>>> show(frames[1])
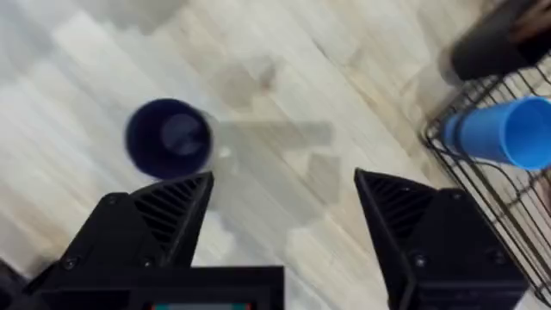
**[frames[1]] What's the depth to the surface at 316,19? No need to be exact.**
40 centimeters

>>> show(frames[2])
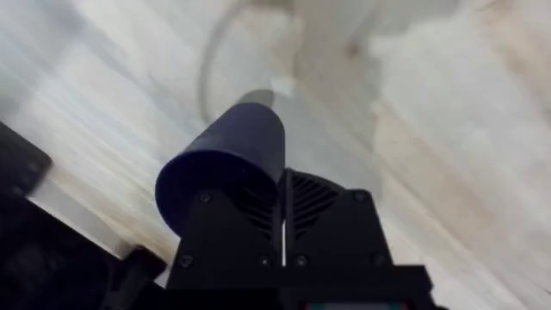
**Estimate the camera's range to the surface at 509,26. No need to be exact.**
26 centimeters

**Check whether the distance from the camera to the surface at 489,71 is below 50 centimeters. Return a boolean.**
True

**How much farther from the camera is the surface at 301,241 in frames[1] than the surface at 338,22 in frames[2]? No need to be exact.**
16 centimeters

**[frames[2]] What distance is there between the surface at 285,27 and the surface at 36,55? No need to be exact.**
23 centimeters

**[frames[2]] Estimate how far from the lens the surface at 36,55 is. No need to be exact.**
29 centimeters

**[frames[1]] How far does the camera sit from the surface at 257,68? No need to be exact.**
39 centimeters

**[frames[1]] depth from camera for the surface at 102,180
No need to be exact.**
37 centimeters

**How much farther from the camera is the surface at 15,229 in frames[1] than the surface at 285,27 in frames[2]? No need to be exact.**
9 centimeters

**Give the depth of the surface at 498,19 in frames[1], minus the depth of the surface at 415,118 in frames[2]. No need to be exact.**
6 centimeters

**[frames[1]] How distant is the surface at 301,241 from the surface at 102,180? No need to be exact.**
26 centimeters

